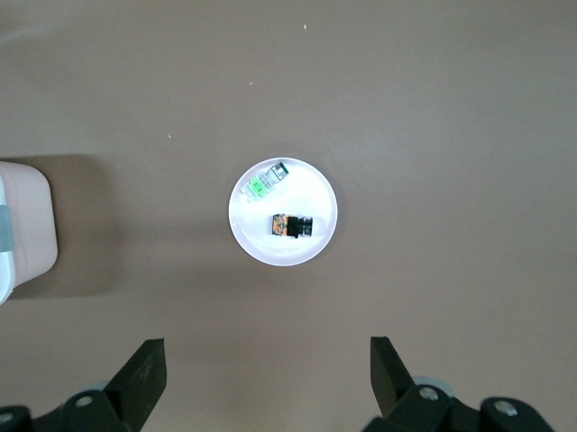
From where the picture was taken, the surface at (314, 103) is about 23 in away.
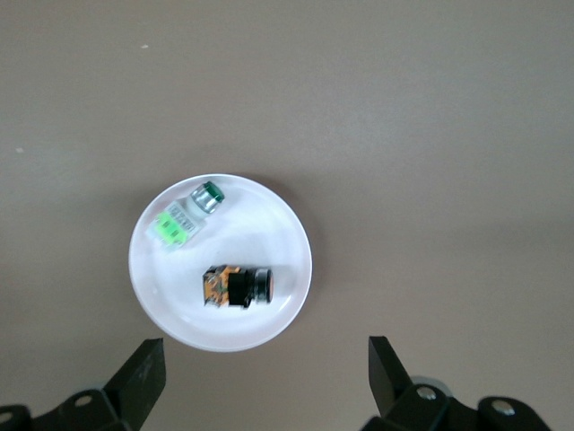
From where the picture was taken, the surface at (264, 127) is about 13 in away.
